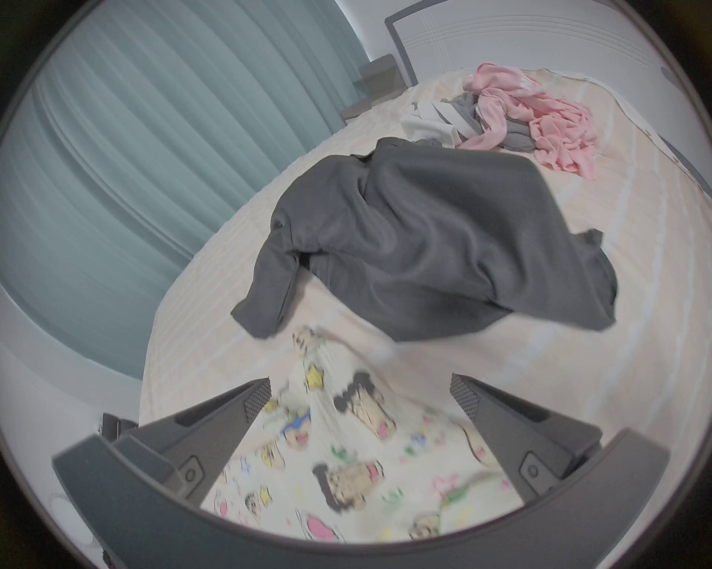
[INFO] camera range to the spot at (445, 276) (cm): 12
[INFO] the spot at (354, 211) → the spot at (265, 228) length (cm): 39
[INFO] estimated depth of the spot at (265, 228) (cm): 48
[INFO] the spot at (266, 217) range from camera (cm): 52
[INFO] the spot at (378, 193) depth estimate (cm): 17
